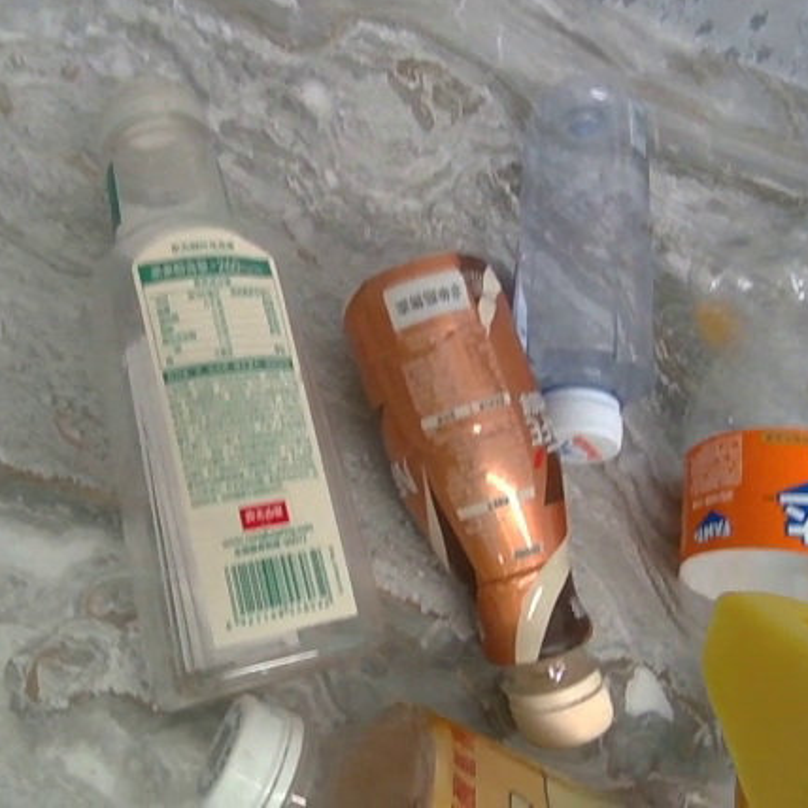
[request] Sweeping sideways from the photo's centre, which direction gets you to the white-label bottle near (x=223, y=471) before you hit the edge, left or right?
[reply] left
[request] Were the orange-label bottle near (x=788, y=514) and the white-label bottle near (x=223, y=471) swapped, would the camera then see the orange-label bottle near (x=788, y=514) to the left or right of the white-label bottle near (x=223, y=471)?
[reply] left
[request] To slide the orange-label bottle near (x=788, y=514) toward the crushed brown bottle near (x=467, y=440), which way do I push it, left or right, from the camera's view?
[reply] left
